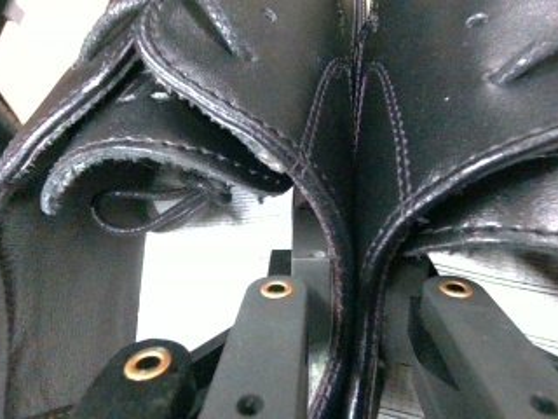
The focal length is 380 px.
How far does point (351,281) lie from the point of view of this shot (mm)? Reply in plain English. From where the picture was taken, point (351,281) is about 79 mm away.
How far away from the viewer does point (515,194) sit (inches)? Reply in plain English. Point (515,194) lies at roughly 2.5 in from the camera.
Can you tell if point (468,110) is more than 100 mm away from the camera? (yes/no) no
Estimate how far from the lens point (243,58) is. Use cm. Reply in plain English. From the viewpoint of this photo, point (243,58) is 8.0 cm away.
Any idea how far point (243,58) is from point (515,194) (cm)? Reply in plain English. The direct distance between point (243,58) and point (515,194) works out to 6.0 cm.
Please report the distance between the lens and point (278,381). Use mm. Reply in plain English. Measured from the camera, point (278,381) is 51 mm away.
